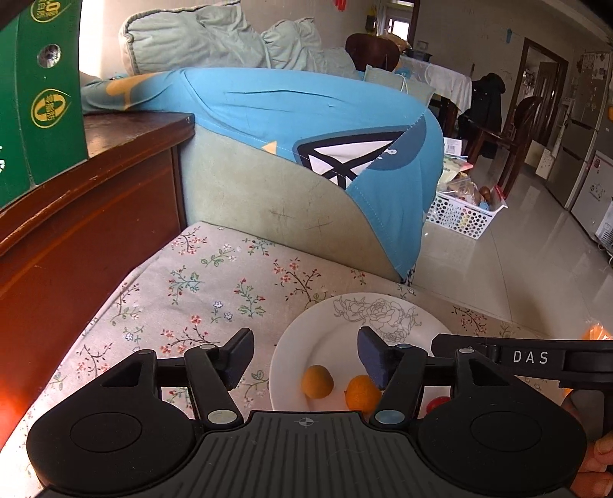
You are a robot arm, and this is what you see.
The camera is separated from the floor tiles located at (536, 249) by 1.237 metres.
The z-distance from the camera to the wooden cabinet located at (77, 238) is 0.212 metres.
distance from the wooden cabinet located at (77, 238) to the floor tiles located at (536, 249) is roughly 1.842 metres
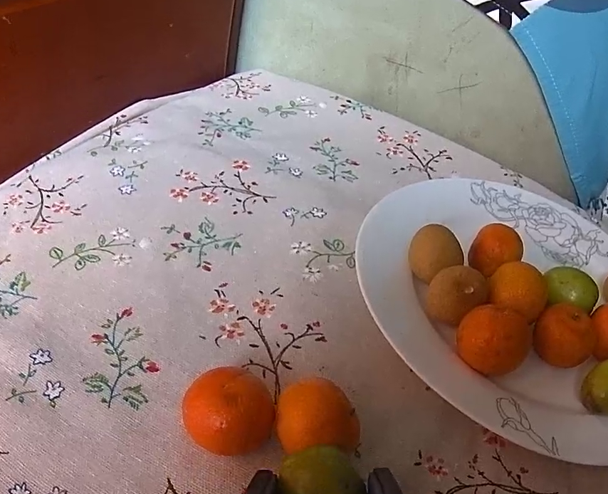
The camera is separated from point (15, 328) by 0.210 metres.
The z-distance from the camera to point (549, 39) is 0.321 metres.
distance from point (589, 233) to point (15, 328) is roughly 0.336 metres
